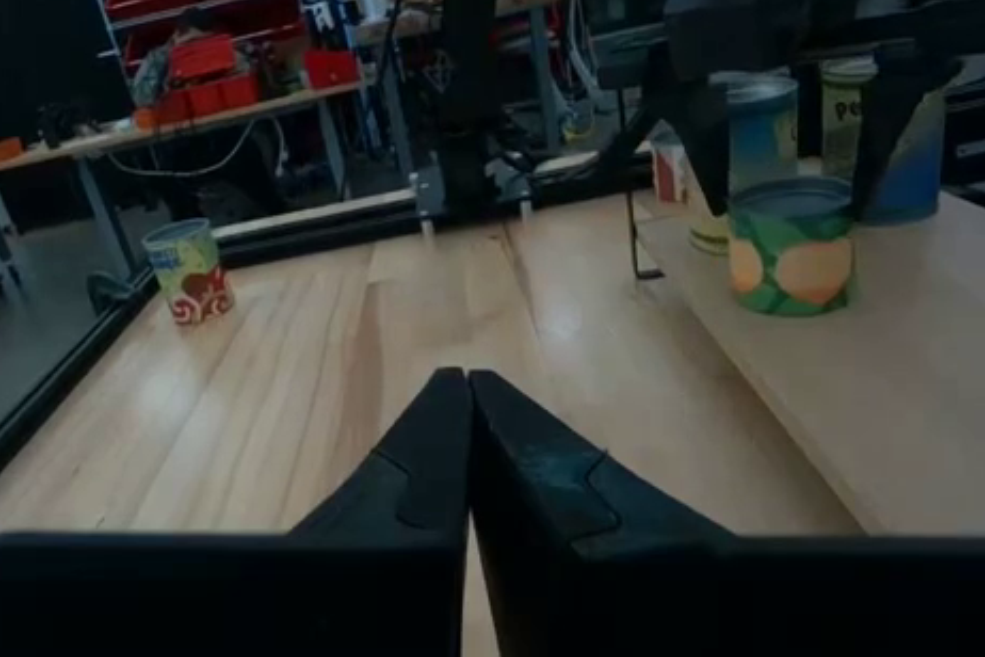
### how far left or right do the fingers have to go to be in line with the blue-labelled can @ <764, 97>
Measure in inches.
7.8in to the right or so.

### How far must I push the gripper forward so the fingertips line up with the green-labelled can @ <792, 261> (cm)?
Estimated 24.4cm.

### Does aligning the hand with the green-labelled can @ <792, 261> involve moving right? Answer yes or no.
Yes.

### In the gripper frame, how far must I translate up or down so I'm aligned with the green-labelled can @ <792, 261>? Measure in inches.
It's 2.1in down.

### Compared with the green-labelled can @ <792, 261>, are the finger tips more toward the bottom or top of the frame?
The finger tips are nearer the bottom of the frame than the green-labelled can @ <792, 261>.

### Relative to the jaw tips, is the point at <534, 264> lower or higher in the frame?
The point at <534, 264> is higher in the frame.

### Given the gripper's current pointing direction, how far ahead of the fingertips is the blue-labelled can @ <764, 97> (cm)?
33.2cm.

